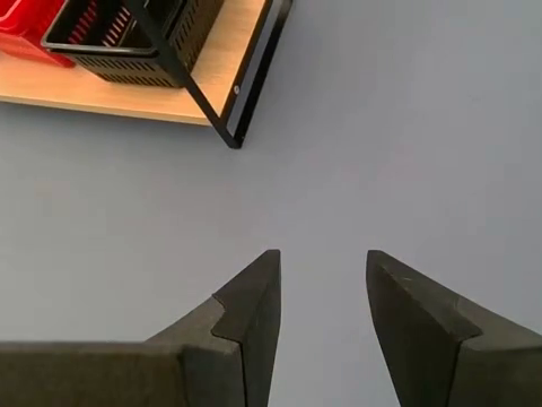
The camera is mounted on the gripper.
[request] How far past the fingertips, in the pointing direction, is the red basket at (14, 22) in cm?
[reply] 23
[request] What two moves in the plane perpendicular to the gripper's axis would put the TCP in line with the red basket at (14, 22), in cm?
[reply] left 24, then up 10
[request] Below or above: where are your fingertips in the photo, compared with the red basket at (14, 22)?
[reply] below
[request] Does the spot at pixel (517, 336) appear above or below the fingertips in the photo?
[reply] below
